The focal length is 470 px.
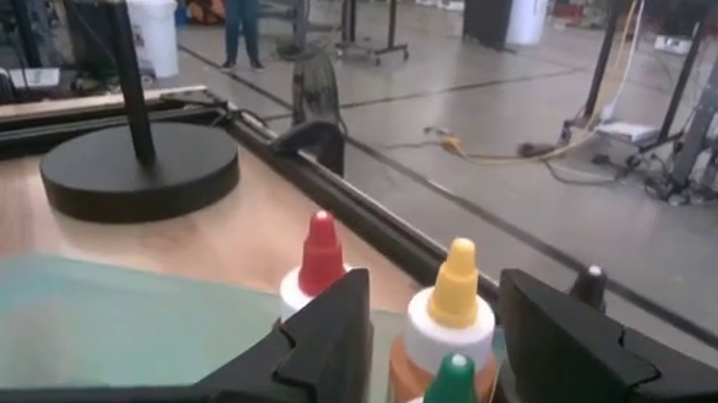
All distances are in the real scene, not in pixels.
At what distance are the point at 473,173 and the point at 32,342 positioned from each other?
2.346 metres

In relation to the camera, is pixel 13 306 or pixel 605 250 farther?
pixel 605 250

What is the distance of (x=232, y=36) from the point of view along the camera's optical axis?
3738mm

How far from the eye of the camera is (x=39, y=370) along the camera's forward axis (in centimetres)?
22.6

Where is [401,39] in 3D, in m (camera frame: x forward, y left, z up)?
(4.926, -0.448, 1.691)

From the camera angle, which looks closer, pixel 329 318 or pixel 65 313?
pixel 329 318

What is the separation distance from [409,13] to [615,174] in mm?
3378

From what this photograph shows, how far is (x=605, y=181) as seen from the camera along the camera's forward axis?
7.878 feet

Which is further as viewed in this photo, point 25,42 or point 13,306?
point 25,42

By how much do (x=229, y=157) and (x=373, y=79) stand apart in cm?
369.6

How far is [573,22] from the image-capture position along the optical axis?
4.602 metres

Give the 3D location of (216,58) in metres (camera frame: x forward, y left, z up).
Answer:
(4.099, 1.200, 1.215)

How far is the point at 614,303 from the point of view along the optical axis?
154.6 centimetres

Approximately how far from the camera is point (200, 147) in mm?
431

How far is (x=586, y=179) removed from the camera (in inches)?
94.93

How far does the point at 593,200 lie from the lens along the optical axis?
2200mm

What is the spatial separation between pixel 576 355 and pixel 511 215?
2092 millimetres

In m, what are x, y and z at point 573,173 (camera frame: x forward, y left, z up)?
(2.478, -1.164, 0.153)

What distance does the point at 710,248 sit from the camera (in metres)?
1.864

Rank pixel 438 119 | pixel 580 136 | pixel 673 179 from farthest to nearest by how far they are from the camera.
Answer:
pixel 438 119
pixel 580 136
pixel 673 179

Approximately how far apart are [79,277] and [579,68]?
179.11 inches

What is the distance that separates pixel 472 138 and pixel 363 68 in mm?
1716

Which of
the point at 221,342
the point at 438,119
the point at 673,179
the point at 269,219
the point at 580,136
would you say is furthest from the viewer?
the point at 438,119
